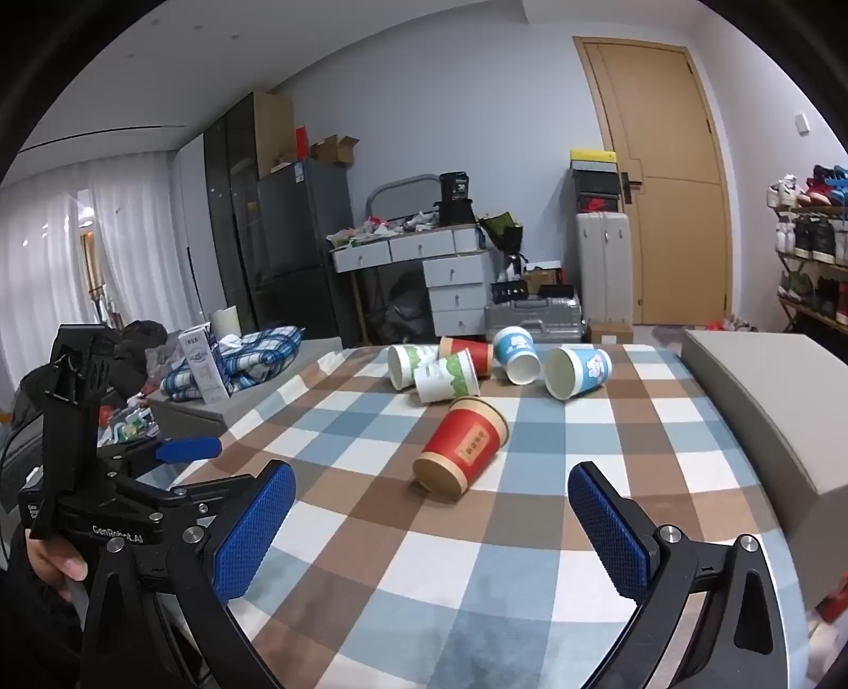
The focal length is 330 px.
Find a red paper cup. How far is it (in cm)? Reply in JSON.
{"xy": [469, 436], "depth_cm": 28.9}
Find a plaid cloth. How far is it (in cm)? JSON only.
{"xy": [384, 584], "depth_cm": 20.7}
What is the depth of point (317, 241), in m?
1.961
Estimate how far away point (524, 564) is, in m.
0.208
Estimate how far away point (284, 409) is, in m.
0.519
